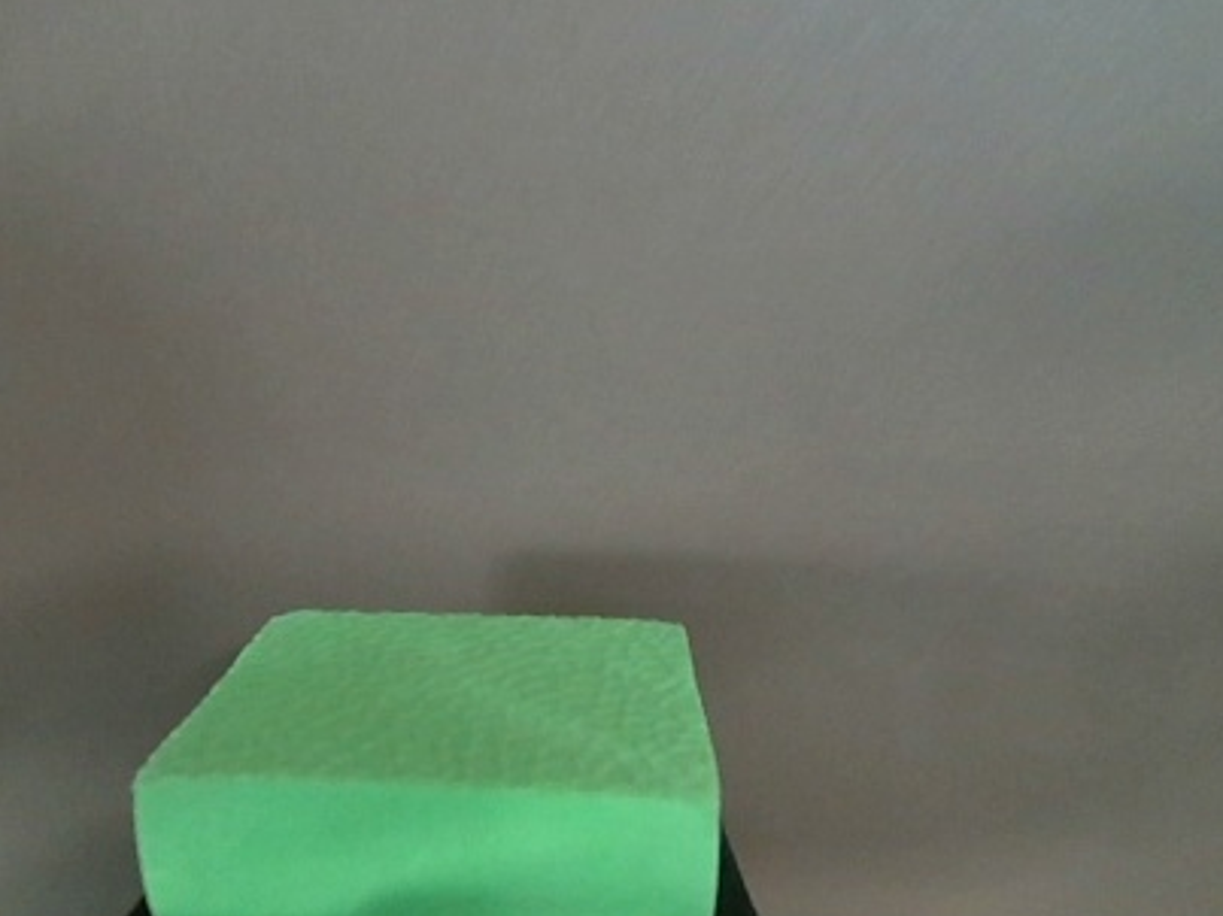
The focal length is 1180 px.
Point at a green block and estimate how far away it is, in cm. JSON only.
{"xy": [426, 829], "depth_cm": 12.0}
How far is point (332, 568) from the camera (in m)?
0.225
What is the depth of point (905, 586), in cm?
21.2
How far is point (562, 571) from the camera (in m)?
0.219
